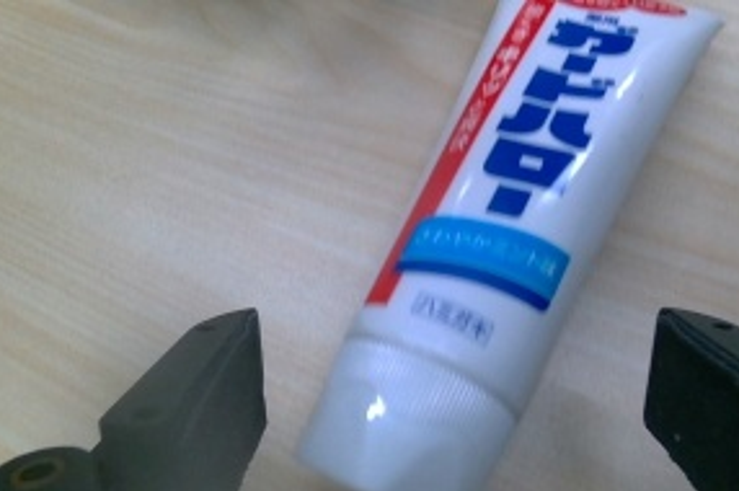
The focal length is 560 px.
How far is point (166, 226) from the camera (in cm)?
15.8
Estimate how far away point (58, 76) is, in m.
0.18
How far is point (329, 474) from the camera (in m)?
0.10
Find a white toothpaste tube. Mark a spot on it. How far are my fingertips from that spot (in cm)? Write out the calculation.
Where the fingertips would meet: pixel (449, 342), depth ≈ 11.2 cm
White toothpaste tube: pixel (585, 60), depth ≈ 13.7 cm
Ahead = object depth - fingertip depth = 13.7 - 11.2 = 2.5 cm
Right of the fingertips ≈ 3.5 cm
Down from the fingertips ≈ -6.7 cm
Distance = √(ahead² + right² + down²) = √(2.5² + 3.5² + (-6.7)²) = 8.0 cm
